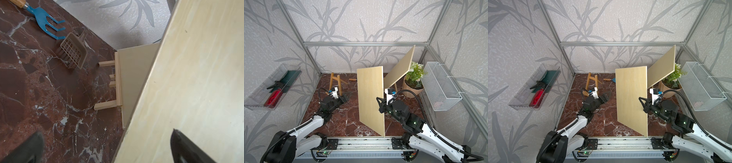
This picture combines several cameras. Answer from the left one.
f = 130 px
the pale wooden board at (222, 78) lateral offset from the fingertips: Right 14.3 cm.
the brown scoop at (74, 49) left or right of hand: Left.
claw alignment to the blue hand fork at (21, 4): Left 19.7 cm / up 6.5 cm.
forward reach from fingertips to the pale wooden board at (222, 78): 7.2 cm.
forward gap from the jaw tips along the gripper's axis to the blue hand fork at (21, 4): 26.7 cm.
